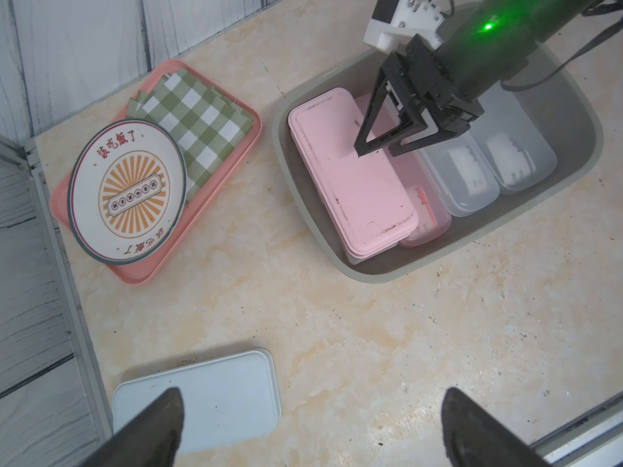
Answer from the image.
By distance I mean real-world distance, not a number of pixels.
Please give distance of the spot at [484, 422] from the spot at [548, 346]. 348 mm
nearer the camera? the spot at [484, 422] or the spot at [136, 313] The spot at [484, 422]
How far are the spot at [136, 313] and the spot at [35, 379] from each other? 148 mm
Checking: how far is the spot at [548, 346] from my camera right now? 318 mm
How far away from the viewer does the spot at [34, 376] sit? 332 mm
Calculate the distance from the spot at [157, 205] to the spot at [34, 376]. 269 mm
